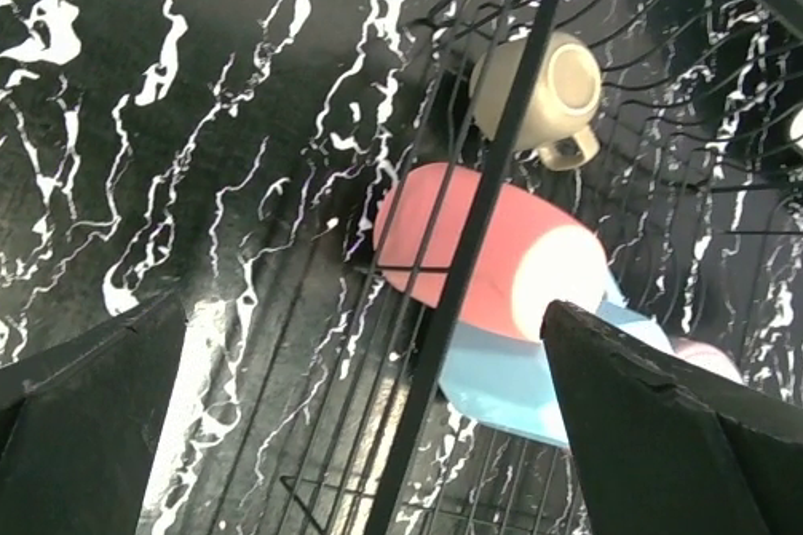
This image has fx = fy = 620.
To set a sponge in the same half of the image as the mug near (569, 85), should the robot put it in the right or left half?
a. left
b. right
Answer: b
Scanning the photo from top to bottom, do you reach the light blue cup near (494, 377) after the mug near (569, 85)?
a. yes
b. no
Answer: a
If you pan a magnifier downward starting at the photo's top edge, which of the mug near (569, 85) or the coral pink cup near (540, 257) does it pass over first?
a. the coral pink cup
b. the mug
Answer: b
